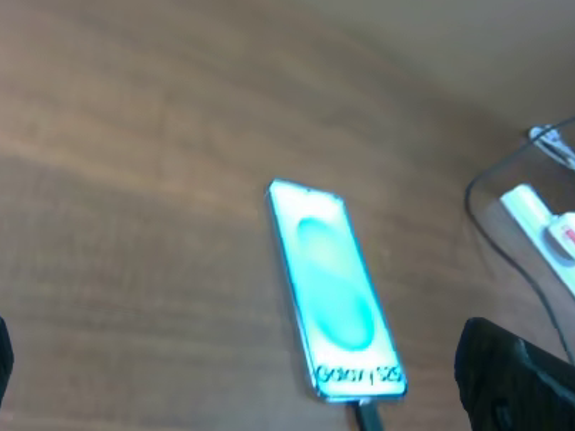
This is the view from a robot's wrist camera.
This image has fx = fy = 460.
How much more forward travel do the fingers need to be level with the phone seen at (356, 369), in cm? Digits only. 11.6
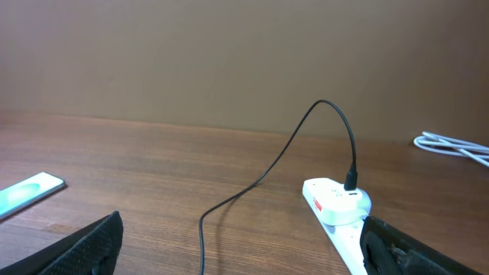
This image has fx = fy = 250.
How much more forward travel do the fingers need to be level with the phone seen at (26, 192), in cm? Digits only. 23.9
